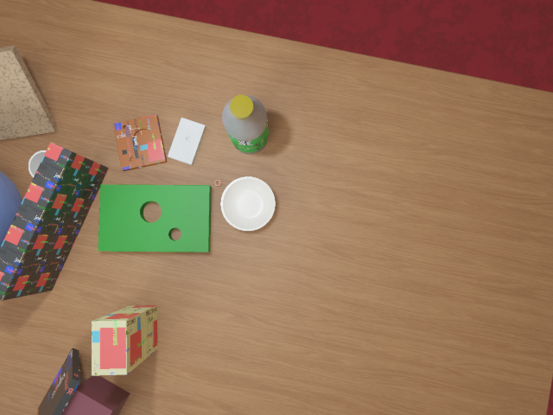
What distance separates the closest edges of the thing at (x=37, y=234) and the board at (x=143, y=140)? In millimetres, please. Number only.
22
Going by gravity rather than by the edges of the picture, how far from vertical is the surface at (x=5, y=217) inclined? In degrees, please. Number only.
5
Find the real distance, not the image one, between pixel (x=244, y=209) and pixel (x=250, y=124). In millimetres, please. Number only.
171
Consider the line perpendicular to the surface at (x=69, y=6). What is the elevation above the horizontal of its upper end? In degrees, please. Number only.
90
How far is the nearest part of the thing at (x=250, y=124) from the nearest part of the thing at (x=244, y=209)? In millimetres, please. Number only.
39
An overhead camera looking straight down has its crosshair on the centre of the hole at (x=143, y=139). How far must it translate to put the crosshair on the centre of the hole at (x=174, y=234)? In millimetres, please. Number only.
161
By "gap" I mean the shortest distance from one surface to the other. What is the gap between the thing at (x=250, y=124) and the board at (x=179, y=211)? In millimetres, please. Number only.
72
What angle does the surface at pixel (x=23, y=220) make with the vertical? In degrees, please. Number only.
90
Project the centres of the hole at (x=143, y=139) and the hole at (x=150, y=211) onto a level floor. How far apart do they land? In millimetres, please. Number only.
118
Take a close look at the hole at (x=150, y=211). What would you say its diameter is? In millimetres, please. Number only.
34
